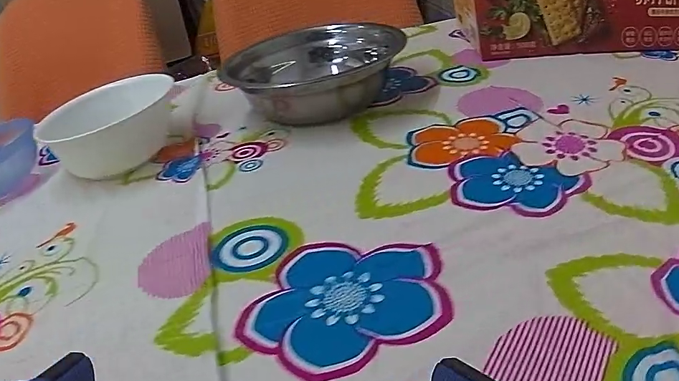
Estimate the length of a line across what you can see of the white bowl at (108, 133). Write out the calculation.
Real size ≈ 9.4 cm
Edge pixels: (55, 156), (172, 103)
Apparent size = √((172 − 55)² + (156 − 103)²) = 128 px
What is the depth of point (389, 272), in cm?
23.7
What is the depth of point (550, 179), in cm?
26.5
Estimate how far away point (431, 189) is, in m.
0.28
